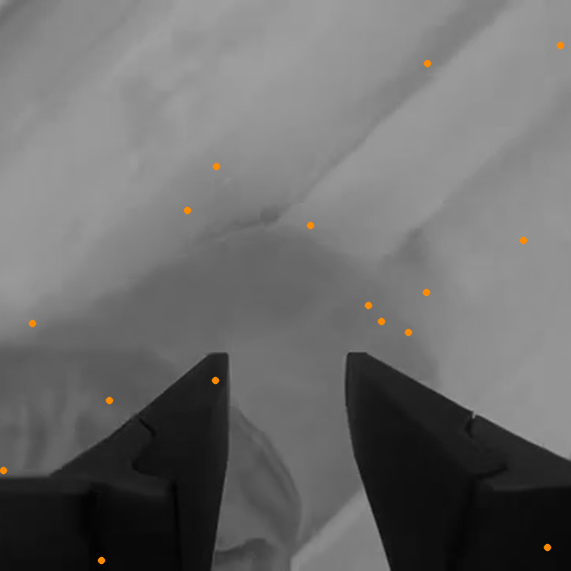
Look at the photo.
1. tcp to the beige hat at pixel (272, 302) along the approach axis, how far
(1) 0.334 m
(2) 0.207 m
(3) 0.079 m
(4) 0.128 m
(4)
